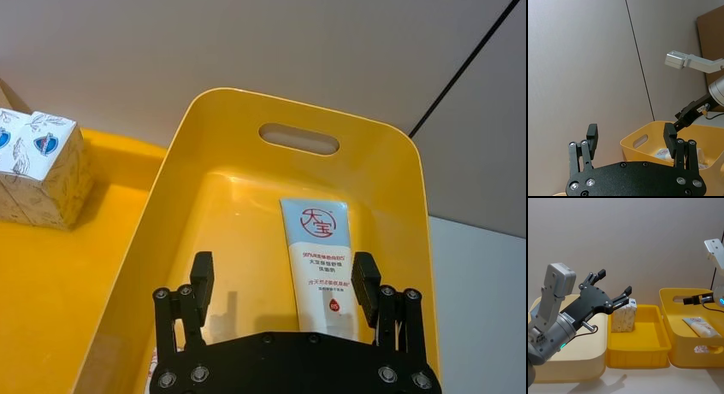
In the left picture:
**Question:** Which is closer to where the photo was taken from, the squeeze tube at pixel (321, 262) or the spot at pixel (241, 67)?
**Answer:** The spot at pixel (241, 67)

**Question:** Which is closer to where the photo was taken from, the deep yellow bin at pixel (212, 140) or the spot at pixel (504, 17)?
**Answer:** The spot at pixel (504, 17)

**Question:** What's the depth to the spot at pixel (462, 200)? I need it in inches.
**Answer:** ~14.4 in

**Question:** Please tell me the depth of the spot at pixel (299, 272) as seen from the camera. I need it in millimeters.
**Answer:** ~333 mm

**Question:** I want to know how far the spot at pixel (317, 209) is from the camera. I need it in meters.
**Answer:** ~0.374 m

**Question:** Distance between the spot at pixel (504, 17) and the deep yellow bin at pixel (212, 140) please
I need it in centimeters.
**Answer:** ~24.8 cm

